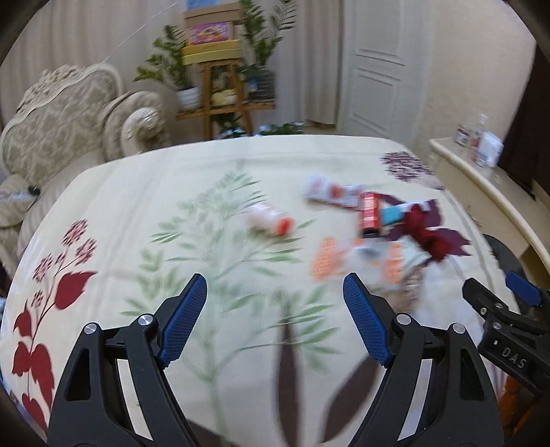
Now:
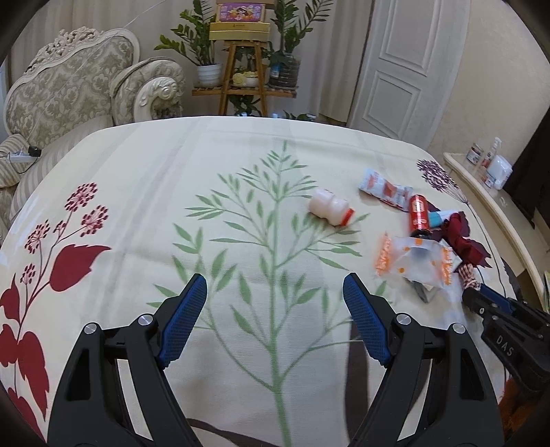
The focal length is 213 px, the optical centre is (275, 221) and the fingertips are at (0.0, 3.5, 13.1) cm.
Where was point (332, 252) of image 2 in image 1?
[270, 261]
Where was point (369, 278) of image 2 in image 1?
[306, 283]
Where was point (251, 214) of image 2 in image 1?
[203, 233]
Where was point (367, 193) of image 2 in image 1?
[311, 199]
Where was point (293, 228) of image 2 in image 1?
[236, 242]
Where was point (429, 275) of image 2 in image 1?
[373, 275]
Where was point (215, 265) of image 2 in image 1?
[169, 280]
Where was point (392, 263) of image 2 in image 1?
[334, 267]
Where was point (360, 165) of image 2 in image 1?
[313, 171]
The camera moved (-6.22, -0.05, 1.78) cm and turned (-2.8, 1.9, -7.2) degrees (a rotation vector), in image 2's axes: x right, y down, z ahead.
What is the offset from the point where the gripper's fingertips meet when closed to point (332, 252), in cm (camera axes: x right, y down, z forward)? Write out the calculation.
Match in image 1: (270, 261)
Lens distortion: small
With the camera's turn undone = (270, 261) rotated by (2.8, -1.9, 7.2) degrees = (259, 249)
Parallax in x = 259 − 332 = -73 px
Pixels from centre = 259 − 275 = -16 px
Depth = (focal length × move right − pixels from centre × move ahead) / parallax = (213 × (-6.22) − (-16) × 1.78) / (-73) = (-1324.86 − (-28.48)) / (-73) = -1296.38 / (-73) = 17.8 cm
Right of the camera ≈ 4.9 cm
Down from the camera ≈ 2.6 cm
From the fingertips = (right, down, depth) − fingertips = (4.9, 2.6, 17.8) − (0.0, 3.5, 13.1) = (4.9, -0.9, 4.7) cm
Is that point where the fingertips would close? no
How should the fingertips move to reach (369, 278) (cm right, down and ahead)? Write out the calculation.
Match in image 1: (306, 283)
Lens distortion: too large to triangulate
Depth by eye ≈ 15.6 cm
Right of the camera ≈ 7.6 cm
Down from the camera ≈ 4.6 cm
From the fingertips = (right, down, depth) − fingertips = (7.6, 4.6, 15.6) − (0.0, 3.5, 13.1) = (7.6, 1.1, 2.5) cm
Is that point where the fingertips would close? no
